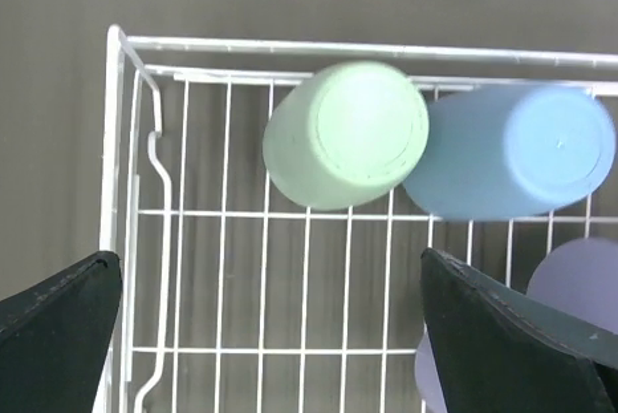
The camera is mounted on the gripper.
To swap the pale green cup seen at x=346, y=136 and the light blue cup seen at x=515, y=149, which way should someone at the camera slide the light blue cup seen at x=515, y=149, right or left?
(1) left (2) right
(1) left
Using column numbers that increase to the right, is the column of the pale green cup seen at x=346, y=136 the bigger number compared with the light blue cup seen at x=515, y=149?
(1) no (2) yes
(1) no
